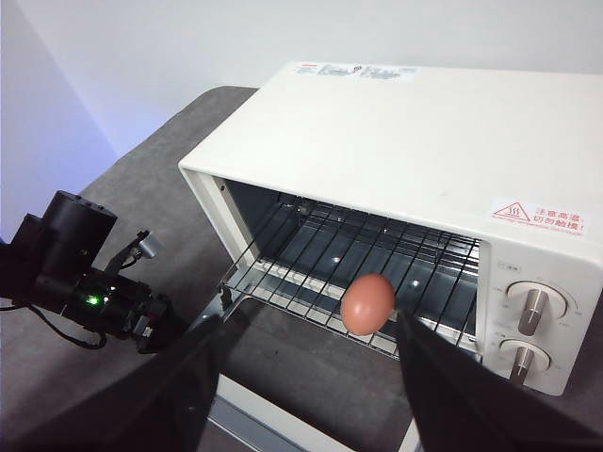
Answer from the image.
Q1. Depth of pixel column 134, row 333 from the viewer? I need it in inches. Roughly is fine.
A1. ~18 in

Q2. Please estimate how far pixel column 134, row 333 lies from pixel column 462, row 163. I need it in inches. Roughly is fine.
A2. ~14 in

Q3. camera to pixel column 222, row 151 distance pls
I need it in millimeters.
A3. ~411 mm

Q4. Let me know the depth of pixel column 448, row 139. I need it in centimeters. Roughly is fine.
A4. ~34 cm

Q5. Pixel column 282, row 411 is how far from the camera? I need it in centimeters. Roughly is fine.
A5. ~42 cm

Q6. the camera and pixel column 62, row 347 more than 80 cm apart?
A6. no

